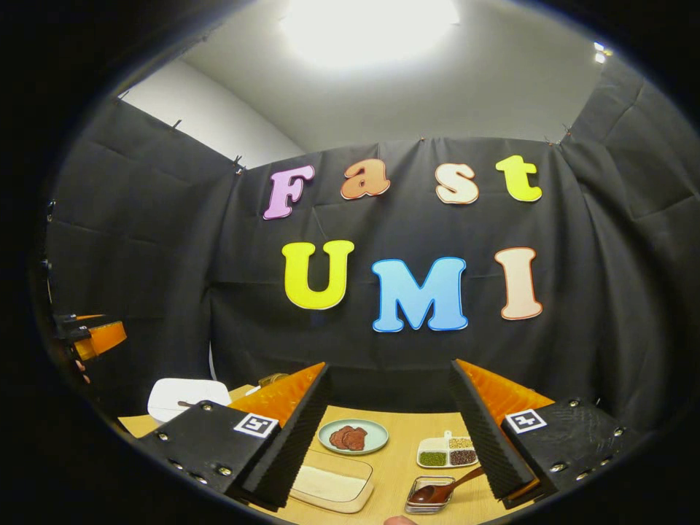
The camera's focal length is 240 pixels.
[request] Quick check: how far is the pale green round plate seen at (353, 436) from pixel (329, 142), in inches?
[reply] As the crow flies, the pale green round plate seen at (353, 436) to pixel (329, 142) is 117 inches.
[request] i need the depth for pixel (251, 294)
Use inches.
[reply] Pixel (251, 294) appears at a camera distance of 39 inches.
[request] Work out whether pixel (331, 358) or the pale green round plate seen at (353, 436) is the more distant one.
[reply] Of pixel (331, 358) and the pale green round plate seen at (353, 436), the one sitting further away is pixel (331, 358).
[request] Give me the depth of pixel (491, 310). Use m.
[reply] The estimated depth of pixel (491, 310) from the camera is 0.70 meters.
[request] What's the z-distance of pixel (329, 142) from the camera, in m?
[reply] From where the picture was taken, pixel (329, 142) is about 2.50 meters away.
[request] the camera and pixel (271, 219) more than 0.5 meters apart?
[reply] Yes.
